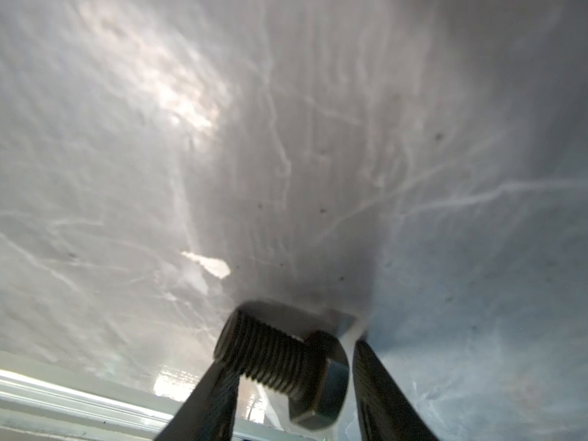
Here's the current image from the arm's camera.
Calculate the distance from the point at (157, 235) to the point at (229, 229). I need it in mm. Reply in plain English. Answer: About 19 mm.
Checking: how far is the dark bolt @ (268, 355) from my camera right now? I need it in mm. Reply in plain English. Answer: Maybe 75 mm.
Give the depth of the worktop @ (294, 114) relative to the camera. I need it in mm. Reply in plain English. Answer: 43 mm.
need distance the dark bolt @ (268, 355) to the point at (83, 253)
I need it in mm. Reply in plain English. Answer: 59 mm or so.
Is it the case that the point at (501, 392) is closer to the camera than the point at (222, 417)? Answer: no
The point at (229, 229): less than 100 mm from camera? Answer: yes
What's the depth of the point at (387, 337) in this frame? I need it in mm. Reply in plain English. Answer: The point at (387, 337) sits about 90 mm away.
